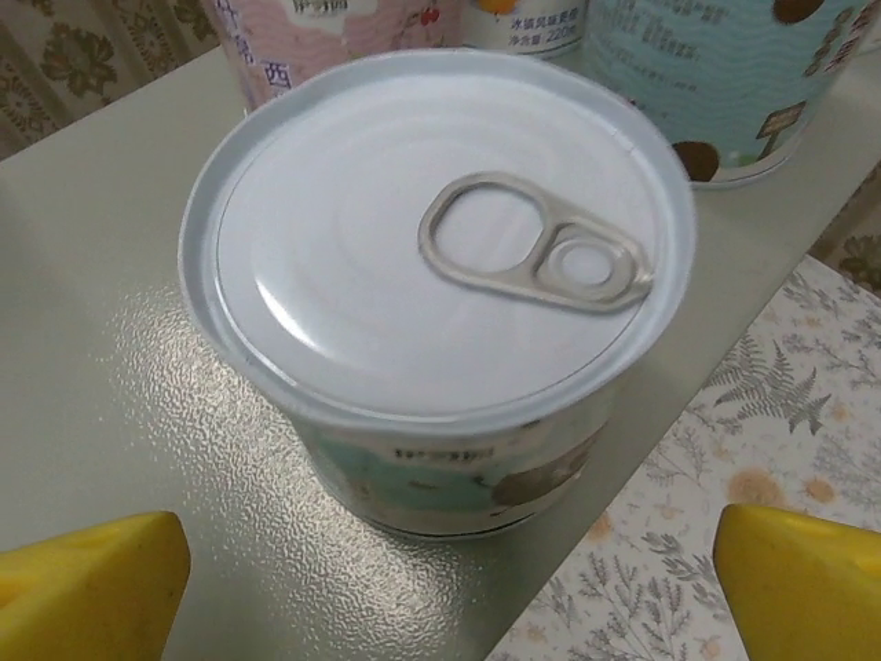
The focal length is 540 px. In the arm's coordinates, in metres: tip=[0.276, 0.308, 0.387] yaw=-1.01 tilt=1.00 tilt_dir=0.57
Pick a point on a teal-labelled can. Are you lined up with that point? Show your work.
Teal-labelled can: pixel (441, 276)
Going straight down, the gripper lands at: (451, 534)
Gap right in the picture ≈ 0.000 m
Gap up in the picture ≈ 0.026 m
Picture right, in the arm's axes = (cos(yaw), sin(yaw)) = (cos(-1.01), sin(-1.01)) = (0.532, -0.847)
Picture up, in the arm's axes = (-sin(yaw), cos(yaw)) = (0.847, 0.532)
Move = gap right × picture right + gap up × picture up = 0.000 × (0.532, -0.847) + 0.026 × (0.847, 0.532) = (0.022, 0.014) m
Target = tip + move = (0.276, 0.308) + (0.022, 0.014) = (0.298, 0.322) m
Length of the move = √(0.022² + 0.014²) = 0.026 m
Lined up (within 0.02 m)? 0.026 ≥ 0.02, so no
